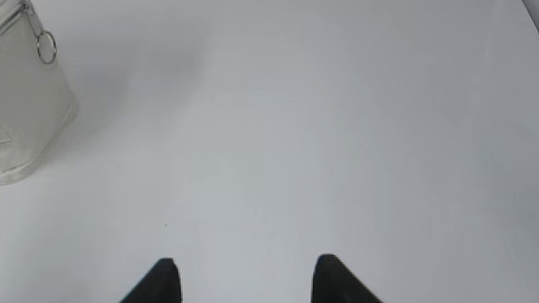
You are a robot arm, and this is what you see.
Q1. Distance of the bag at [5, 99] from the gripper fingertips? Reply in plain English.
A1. The bag at [5, 99] is located 36.7 cm from the end effector's fingertips.

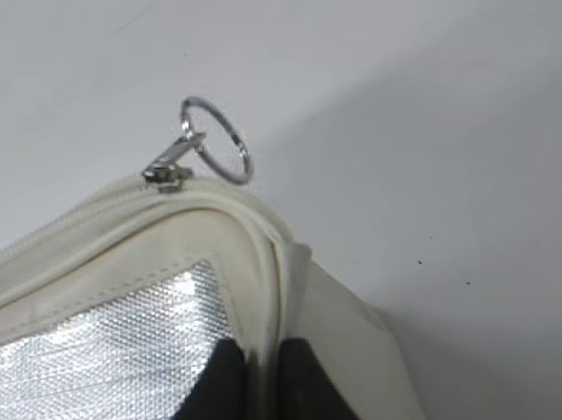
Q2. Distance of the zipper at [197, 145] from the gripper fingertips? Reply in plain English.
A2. The zipper at [197, 145] is located 20.4 cm from the end effector's fingertips.

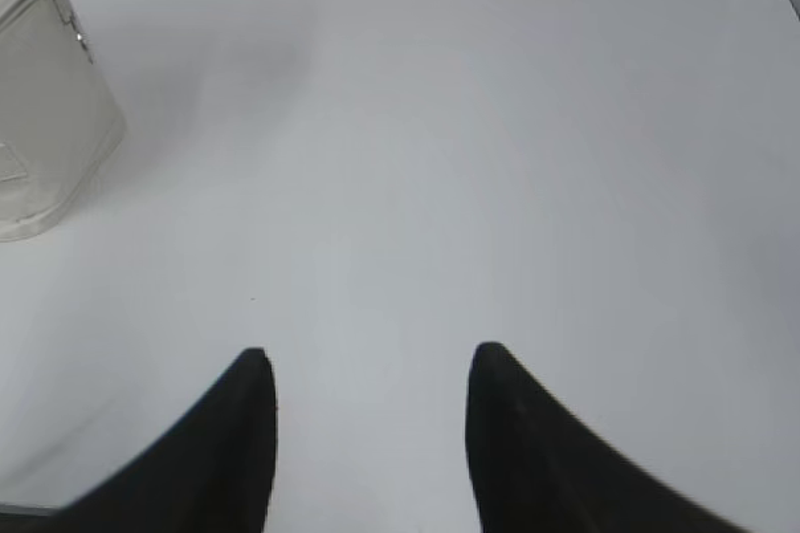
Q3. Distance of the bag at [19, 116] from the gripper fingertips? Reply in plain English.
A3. The bag at [19, 116] is located 36.7 cm from the end effector's fingertips.

